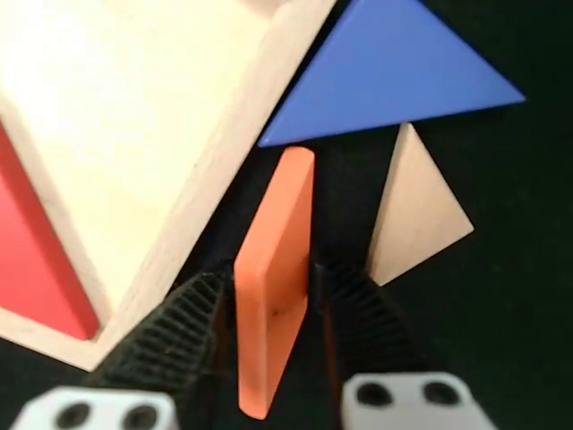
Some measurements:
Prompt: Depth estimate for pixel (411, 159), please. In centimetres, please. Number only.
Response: 11.1

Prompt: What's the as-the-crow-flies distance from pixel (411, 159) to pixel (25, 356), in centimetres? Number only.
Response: 13.1

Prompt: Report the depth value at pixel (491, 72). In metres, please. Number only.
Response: 0.099

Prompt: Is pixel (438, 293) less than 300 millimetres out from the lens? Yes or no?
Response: yes

